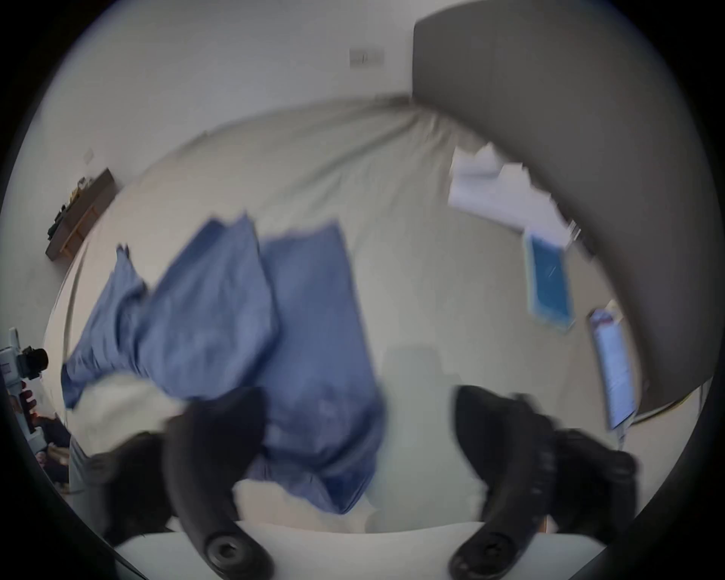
Question: Could you estimate how far the surface at 344,182 is from the camera?
Answer: about 35 centimeters

Question: Please compute the straight-line distance between the surface at 408,121 and the surface at 364,336.
Answer: about 75 centimeters

Question: Tell me how far into the scene the surface at 424,416 sits, measured from the camera.
Answer: about 16 centimeters

Question: Tell me which of the surface at 355,378 and the surface at 471,273 is more distant from the lens.
Answer: the surface at 471,273

Question: distance from camera to the surface at 408,121?
Answer: about 58 centimeters

Question: How far is it from the surface at 424,416 over to the surface at 355,378?
Answer: about 7 centimeters

Question: Tell me the distance from the viewpoint to the surface at 183,332.
Answer: about 20 centimeters

